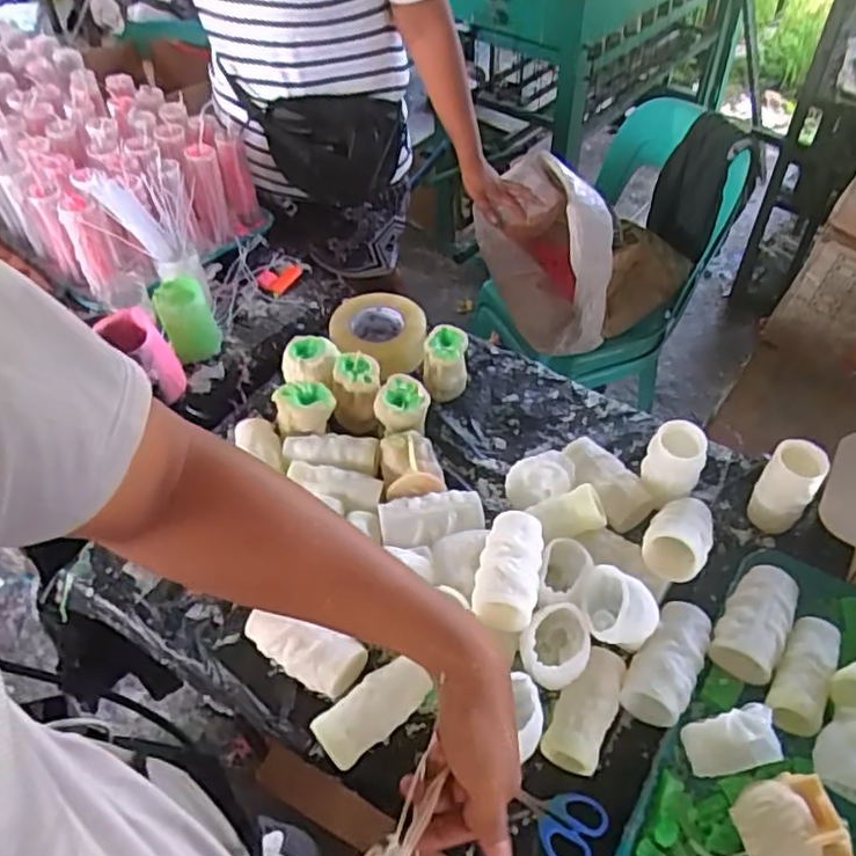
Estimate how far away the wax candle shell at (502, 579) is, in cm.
74.1
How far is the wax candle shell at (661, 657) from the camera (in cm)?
72.3
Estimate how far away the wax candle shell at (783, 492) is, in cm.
82.3
